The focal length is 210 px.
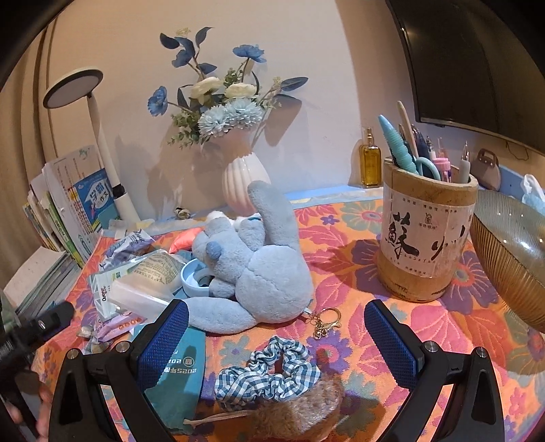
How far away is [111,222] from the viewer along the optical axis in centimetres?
43.4

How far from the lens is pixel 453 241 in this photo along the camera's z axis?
124mm

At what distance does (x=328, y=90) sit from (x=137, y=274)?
18.53 inches

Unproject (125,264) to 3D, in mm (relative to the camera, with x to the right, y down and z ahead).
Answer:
(-232, 36, 265)

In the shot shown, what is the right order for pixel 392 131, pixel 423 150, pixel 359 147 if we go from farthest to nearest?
pixel 359 147
pixel 423 150
pixel 392 131

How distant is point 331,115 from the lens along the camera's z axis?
0.382m

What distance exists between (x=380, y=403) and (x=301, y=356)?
0.074 metres

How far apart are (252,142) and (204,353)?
413mm

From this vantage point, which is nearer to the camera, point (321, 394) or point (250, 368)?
point (321, 394)

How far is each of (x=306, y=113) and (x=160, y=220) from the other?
1.452ft

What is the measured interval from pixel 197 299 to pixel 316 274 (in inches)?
5.18

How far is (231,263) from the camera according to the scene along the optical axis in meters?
0.186

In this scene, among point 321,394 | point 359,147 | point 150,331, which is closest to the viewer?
point 150,331

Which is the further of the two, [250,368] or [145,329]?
[250,368]

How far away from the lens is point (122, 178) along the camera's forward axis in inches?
18.26

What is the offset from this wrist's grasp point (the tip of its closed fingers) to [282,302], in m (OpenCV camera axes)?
(0.005, 0.014, 0.036)

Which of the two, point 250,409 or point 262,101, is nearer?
point 250,409

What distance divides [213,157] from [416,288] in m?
0.462

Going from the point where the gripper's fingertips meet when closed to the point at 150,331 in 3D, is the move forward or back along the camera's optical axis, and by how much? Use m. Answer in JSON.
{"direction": "back", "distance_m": 0.056}

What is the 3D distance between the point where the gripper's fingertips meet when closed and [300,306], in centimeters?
4.9

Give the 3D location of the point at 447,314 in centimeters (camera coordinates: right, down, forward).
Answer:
(16.6, 7.1, 14.1)

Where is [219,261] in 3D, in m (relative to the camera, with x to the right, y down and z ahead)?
(-0.051, 0.019, 0.185)

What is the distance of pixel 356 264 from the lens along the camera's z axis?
0.232 m

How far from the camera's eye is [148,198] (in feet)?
1.640

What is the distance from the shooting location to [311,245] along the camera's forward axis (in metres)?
0.281

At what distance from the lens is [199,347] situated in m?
0.164

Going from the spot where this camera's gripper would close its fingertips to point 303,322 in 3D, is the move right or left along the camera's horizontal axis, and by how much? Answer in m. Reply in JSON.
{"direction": "right", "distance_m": 0.025}
